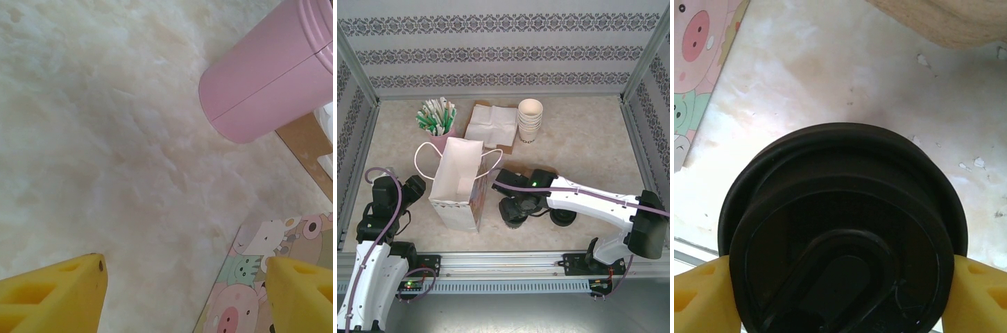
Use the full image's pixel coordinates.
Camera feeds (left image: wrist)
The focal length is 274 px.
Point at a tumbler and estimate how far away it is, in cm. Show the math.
Pixel: (272, 69)
Opposite edges: (262, 19), (307, 112)
Apparent size = sqrt((307 - 262)^2 + (112 - 19)^2) = 103 px
True size: about 9.5 cm
Distance = focal length * true size / apparent size = 274 * 9.5 / 103 = 25.3 cm
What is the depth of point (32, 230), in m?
0.195
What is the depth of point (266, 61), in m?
0.235
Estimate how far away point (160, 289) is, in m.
0.233
